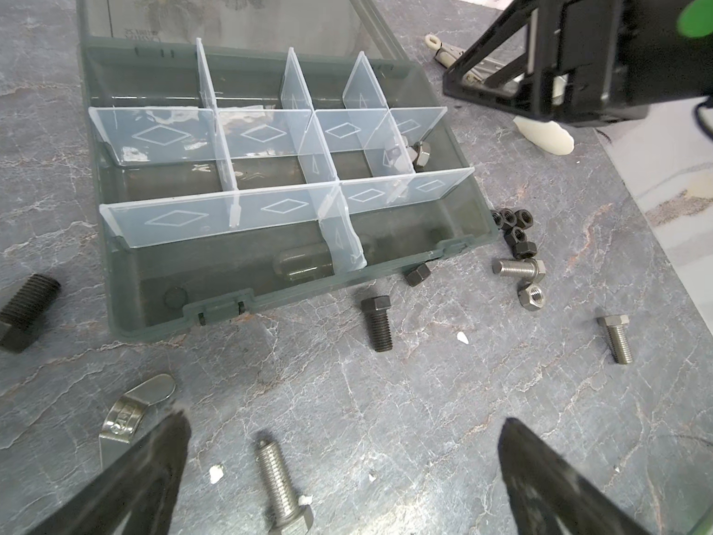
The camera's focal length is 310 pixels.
Query: Shove the silver screw near (280, 480) toward the wing nut near (129, 415): does it go left or right in this picture?
Result: left
Query: In the picture, if the silver screw near (280, 480) slid a little to the right, would the sideways gap between the silver screw near (280, 480) and the black screw near (15, 313) widen?
Result: yes
Query: Suppose the wing nut near (129, 415) is dragged straight away from the black screw near (15, 313). Which way does it move in the camera's view, right or left?
Result: right
